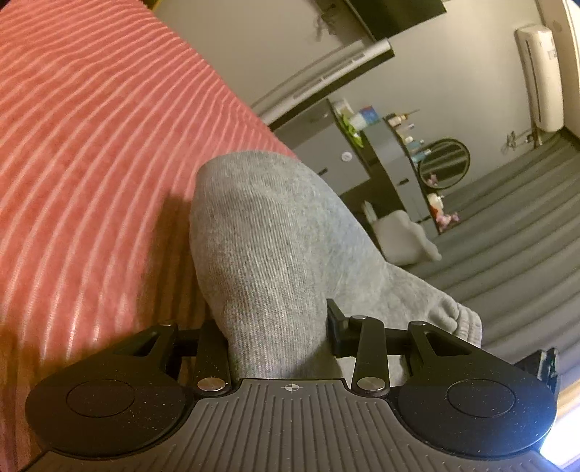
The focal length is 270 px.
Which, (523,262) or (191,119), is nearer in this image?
(191,119)

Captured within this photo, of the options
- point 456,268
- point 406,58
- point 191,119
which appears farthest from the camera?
point 456,268

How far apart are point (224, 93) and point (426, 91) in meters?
1.604

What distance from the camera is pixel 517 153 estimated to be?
1619 millimetres

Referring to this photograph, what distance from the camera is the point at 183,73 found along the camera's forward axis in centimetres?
27.8

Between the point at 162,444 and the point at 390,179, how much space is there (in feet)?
5.290

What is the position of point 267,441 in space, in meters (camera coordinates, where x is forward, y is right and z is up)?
(0.044, -0.005, -0.041)

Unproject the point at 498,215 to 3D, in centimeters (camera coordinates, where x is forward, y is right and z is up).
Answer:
(150.9, 145.4, 16.6)

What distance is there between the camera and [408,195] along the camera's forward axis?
1549 millimetres

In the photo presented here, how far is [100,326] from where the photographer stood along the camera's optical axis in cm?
10.7

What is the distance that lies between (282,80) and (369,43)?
23.84 inches

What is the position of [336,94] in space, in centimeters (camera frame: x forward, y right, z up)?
(147.3, 26.5, 88.1)

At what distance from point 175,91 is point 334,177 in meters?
1.294

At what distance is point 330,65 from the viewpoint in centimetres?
139.4

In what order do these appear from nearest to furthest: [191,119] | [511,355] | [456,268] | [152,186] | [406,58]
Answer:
[152,186]
[191,119]
[511,355]
[406,58]
[456,268]

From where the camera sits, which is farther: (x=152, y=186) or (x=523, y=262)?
(x=523, y=262)

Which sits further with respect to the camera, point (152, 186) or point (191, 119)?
point (191, 119)

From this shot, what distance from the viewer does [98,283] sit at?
11.6cm

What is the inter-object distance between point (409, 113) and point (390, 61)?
0.370m

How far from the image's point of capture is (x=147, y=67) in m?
0.222

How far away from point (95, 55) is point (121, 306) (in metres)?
0.232

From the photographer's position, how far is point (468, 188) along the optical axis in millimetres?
1818

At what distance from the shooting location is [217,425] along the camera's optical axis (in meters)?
0.048
